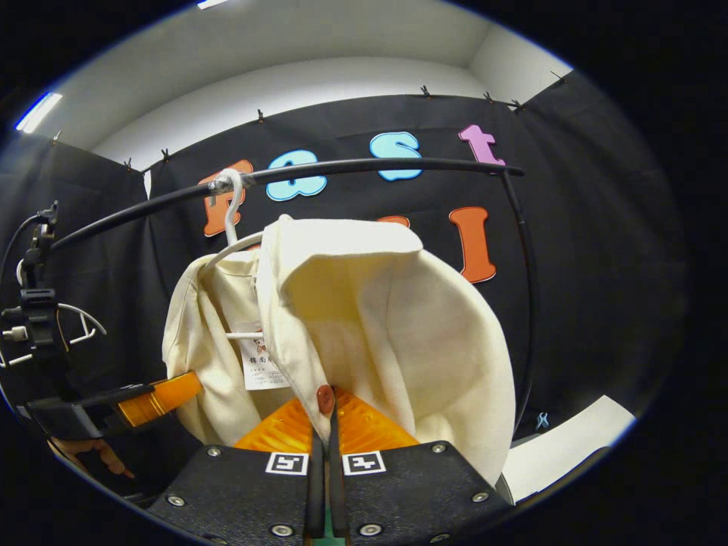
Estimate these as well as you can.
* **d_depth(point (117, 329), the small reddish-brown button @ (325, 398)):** 52.7 cm
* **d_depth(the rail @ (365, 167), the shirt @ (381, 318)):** 11.3 cm
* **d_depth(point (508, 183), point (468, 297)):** 19.2 cm
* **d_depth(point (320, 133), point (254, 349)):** 62.2 cm
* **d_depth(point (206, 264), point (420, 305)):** 7.9 cm
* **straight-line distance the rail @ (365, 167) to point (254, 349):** 27.8 cm
